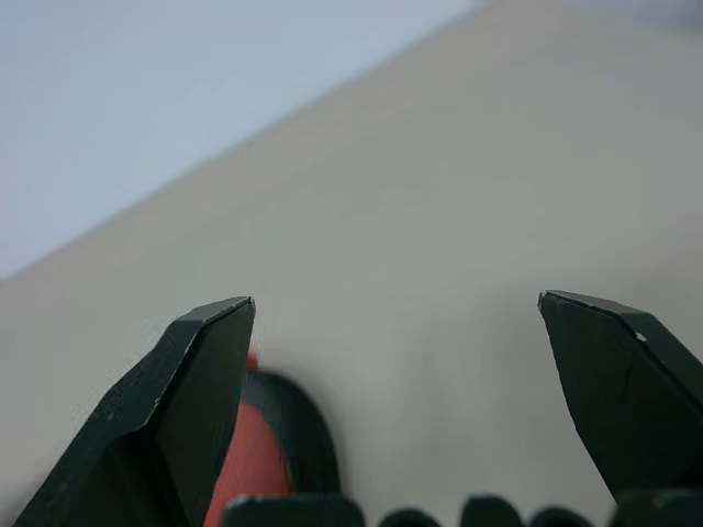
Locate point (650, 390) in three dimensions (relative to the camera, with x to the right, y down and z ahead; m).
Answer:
(0.047, 0.020, 0.066)

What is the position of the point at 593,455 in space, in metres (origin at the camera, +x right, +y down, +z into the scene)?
(0.046, 0.036, 0.079)

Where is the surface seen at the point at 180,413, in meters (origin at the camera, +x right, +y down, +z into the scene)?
(-0.025, 0.022, 0.064)

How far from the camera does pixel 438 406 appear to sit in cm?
18.2

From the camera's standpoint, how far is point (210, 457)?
0.073 metres

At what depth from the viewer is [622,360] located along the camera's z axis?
2.85 inches

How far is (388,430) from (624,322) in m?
0.137

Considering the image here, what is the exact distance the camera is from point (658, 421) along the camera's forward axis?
0.065 meters

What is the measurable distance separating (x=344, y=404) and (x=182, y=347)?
156mm

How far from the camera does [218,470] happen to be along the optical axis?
77mm

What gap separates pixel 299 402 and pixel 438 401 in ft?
0.229

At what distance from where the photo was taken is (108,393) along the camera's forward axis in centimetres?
6.3

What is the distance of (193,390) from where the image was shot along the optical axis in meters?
0.068

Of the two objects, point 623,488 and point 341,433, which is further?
point 341,433

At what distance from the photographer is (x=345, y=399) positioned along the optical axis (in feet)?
0.703

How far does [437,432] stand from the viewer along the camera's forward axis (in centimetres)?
17.5

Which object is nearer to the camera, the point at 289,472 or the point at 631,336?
the point at 631,336

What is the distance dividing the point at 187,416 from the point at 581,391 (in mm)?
73

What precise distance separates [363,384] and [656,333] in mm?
156

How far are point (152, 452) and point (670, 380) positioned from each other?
0.247 feet

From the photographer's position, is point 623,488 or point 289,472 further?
point 289,472
